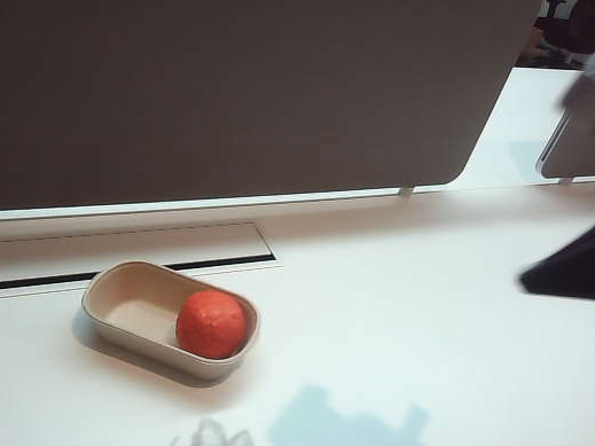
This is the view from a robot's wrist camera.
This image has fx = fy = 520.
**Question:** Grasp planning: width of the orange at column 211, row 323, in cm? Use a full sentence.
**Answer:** Measured across, the orange at column 211, row 323 comes to 7.1cm.

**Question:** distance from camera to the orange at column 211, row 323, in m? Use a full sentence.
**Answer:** The orange at column 211, row 323 has a depth from the camera of 0.521m.

